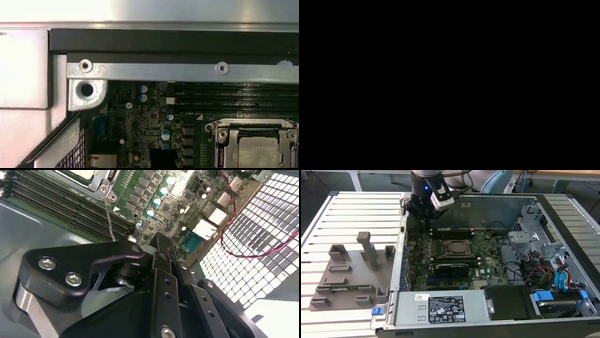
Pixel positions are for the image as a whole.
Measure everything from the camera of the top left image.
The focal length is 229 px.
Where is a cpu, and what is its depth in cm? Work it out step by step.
Pixel: (259, 156)
Opposite edges: (238, 158), (281, 158)
Size in the image = 281 - 238 = 43 px
Physical size ≈ 4.4 cm
Distance from the camera = focal length * physical size / size in the image = 229 * 4.4 / 43 = 23.4 cm
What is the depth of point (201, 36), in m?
0.083
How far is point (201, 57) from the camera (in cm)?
8.4
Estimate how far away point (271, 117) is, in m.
0.232
